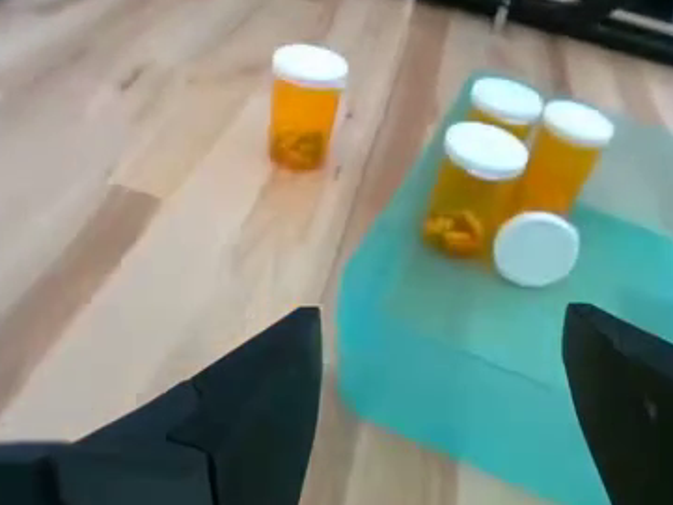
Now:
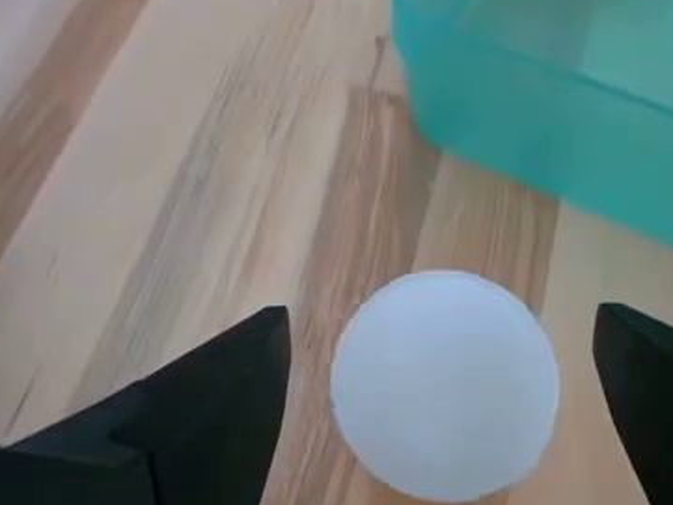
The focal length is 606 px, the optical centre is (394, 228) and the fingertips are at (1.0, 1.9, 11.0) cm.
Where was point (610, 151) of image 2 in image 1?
[499, 415]
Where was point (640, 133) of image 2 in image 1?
[521, 399]
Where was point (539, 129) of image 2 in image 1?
[446, 397]
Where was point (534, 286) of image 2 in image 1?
out of view
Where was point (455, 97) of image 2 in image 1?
[381, 371]
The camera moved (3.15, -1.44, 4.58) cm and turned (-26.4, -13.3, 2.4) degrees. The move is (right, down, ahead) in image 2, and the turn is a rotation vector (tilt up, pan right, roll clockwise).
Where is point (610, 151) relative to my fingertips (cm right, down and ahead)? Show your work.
In image 1: (499, 415)
Lens distortion: small
Without the rotation = (499, 415) rotated by (26.4, 13.3, -2.4) degrees = (651, 123)
Parallax in x = 651 - 610 = 41 px
Pixels from centre = 651 - 394 = 257 px
Depth = (focal length * move right - pixels from centre * move ahead) / parallax = (606 * 3.15 - 257 * 4.58) / 41 = (1908.9 - 1177.06) / 41 = 731.84 / 41 = 17.8 cm
Right of the camera = (x - centre x) * depth / focal length = (610 - 394) * 17.8 / 606 = 6.3 cm
Down from the camera = (y - centre y) * depth / focal length = (151 - 228) * 17.8 / 606 = -2.3 cm
Offset = (right, down, depth) - fingertips = (6.3, -2.3, 17.8) - (1.0, 1.9, 11.0) = (5.3, -4.2, 6.8) cm
If I closed now, would that point be between the fingertips? no
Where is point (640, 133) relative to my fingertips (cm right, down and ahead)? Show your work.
In image 1: (521, 399)
Lens distortion: small
Without the rotation = (521, 399) rotated by (26.4, 13.3, -2.4) degrees = (678, 106)
Parallax in x = 678 - 640 = 38 px
Pixels from centre = 678 - 394 = 284 px
Depth = (focal length * move right - pixels from centre * move ahead) / parallax = (606 * 3.15 - 284 * 4.58) / 38 = (1908.9 - 1300.72) / 38 = 608.18 / 38 = 16.0 cm
Right of the camera = (x - centre x) * depth / focal length = (640 - 394) * 16.0 / 606 = 6.5 cm
Down from the camera = (y - centre y) * depth / focal length = (133 - 228) * 16.0 / 606 = -2.5 cm
Offset = (right, down, depth) - fingertips = (6.5, -2.5, 16.0) - (1.0, 1.9, 11.0) = (5.5, -4.4, 5.0) cm
If I closed now, would that point be between the fingertips? no
